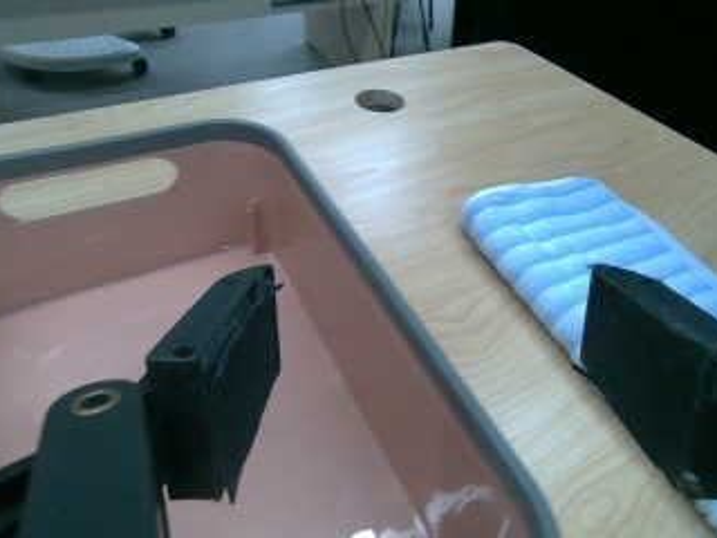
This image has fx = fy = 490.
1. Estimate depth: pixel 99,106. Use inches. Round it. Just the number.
61
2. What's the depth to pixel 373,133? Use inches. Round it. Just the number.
17
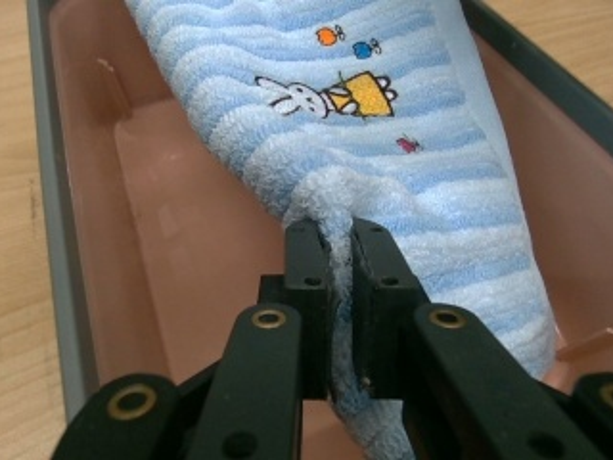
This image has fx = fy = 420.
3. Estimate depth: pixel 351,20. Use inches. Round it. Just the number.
7
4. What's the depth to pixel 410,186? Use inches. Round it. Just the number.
5
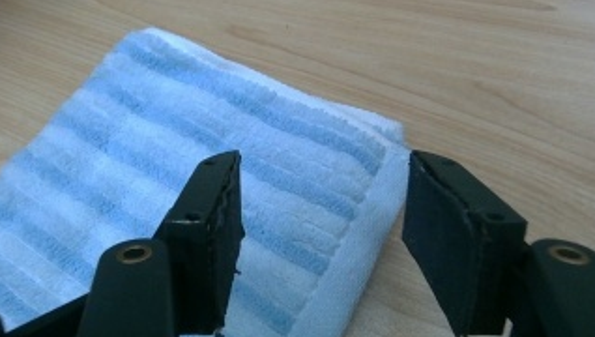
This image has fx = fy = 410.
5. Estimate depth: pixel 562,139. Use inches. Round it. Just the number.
6
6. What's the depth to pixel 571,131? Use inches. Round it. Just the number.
6
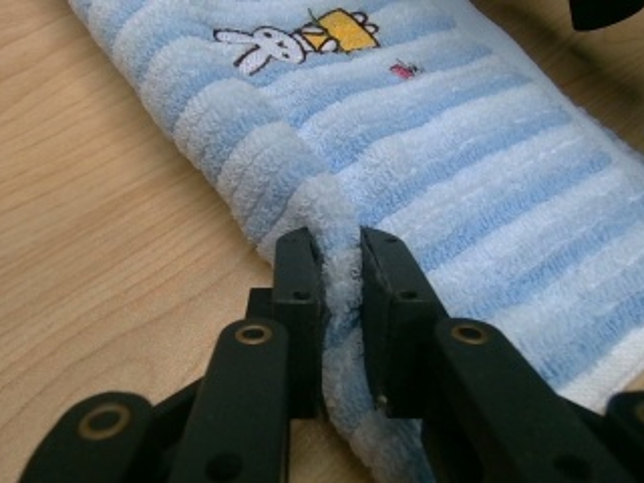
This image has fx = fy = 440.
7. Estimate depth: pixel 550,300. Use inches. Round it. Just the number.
4
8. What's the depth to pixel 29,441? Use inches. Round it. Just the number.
3
